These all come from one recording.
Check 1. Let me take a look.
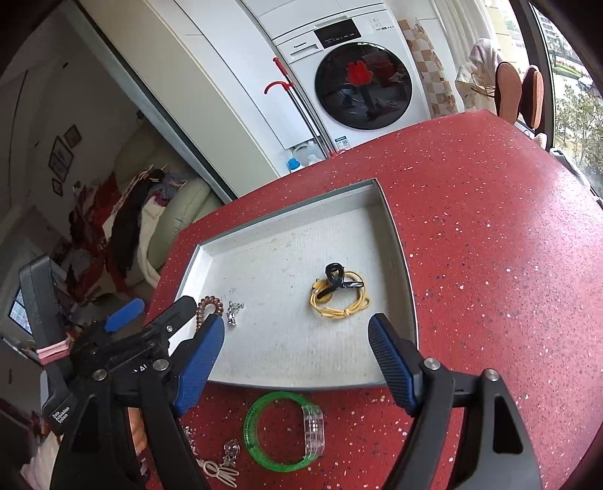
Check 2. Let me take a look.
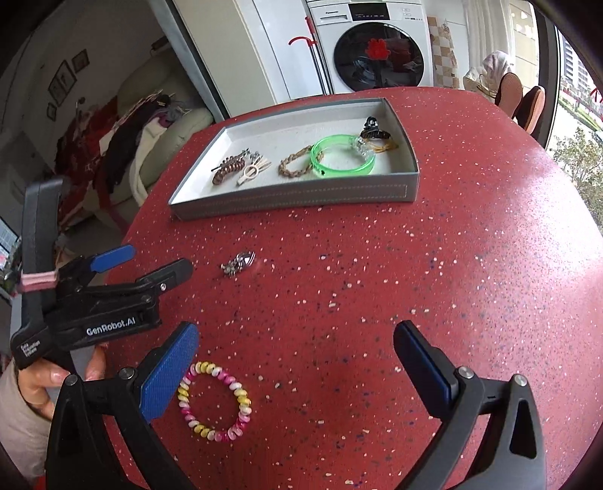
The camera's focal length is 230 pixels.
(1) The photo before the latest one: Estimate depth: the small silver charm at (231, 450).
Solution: 0.156 m
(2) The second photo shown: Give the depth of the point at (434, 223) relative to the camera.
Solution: 0.183 m
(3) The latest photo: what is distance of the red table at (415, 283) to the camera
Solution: 0.161 m
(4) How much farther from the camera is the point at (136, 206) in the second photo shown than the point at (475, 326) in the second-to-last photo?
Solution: 0.891 m
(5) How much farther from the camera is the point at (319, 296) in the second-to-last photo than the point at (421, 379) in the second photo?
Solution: 0.136 m
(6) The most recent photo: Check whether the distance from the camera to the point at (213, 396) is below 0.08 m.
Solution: No
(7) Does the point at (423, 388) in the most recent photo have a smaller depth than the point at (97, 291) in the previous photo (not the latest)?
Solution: Yes
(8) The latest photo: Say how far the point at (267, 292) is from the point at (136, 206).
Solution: 1.219 m
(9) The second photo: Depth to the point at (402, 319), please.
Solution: 0.149 m
